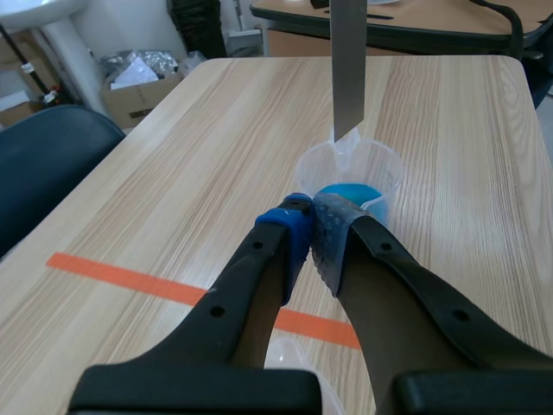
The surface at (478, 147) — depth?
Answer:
42.3 cm
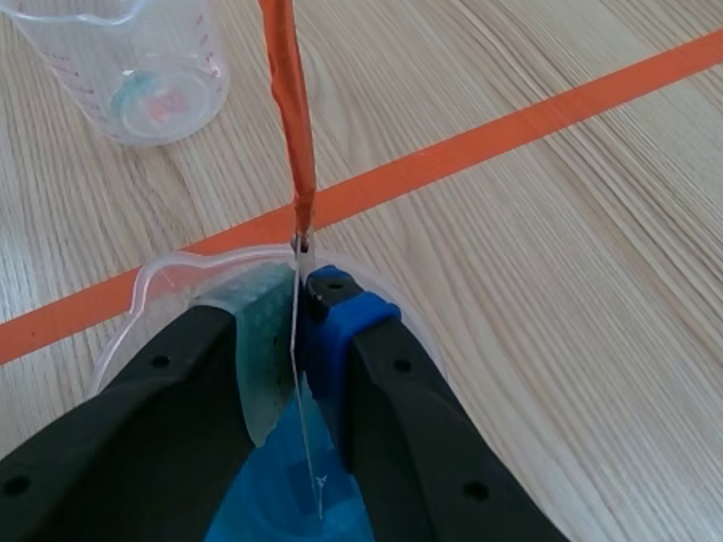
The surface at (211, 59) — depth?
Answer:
29.9 cm
